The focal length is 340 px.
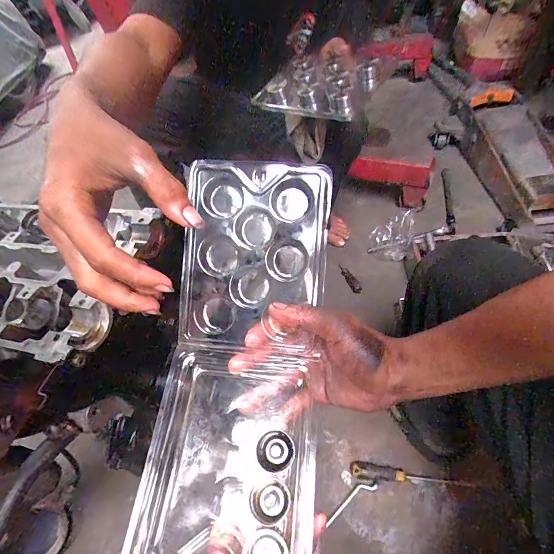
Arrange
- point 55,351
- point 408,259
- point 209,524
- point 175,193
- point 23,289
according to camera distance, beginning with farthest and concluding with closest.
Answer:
point 408,259 > point 23,289 > point 55,351 > point 209,524 > point 175,193

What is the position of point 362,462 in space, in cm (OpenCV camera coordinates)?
(17.4, 37.9, 68.5)

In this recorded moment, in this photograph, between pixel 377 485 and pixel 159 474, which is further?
pixel 377 485

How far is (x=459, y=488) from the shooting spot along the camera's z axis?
0.645 meters

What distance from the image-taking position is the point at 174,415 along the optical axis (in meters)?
0.306

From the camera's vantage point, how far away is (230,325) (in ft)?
1.082

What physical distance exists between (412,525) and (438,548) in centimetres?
5.2

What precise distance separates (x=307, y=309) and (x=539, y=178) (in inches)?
42.95

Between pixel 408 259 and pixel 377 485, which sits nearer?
pixel 377 485

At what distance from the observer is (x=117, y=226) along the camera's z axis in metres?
0.412

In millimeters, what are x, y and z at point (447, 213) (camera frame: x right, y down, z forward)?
(511, -189, 1009)

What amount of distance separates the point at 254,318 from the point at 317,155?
40.2 cm

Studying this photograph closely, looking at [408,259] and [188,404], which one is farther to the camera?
[408,259]

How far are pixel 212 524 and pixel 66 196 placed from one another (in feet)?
0.857

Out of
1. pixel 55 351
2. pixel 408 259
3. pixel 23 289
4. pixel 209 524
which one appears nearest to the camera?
pixel 209 524

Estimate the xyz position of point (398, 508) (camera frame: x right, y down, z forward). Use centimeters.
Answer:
(23.5, 44.5, 64.7)

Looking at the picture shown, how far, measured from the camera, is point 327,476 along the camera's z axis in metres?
0.692

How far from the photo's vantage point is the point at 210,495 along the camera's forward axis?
0.276 meters

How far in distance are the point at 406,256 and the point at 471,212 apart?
0.943ft

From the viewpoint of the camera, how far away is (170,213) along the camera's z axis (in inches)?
8.91

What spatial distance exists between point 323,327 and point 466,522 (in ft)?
2.033

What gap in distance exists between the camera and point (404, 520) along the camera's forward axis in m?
0.638

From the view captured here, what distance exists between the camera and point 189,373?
12.61 inches
